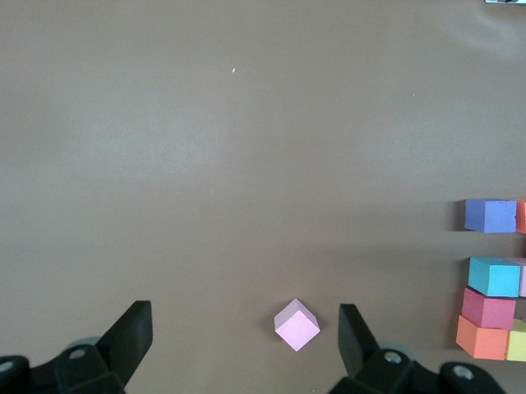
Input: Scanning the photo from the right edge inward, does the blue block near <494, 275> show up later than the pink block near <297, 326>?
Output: no
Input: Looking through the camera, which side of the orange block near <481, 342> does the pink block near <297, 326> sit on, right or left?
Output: left
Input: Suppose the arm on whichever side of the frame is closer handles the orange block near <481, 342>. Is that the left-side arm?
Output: no
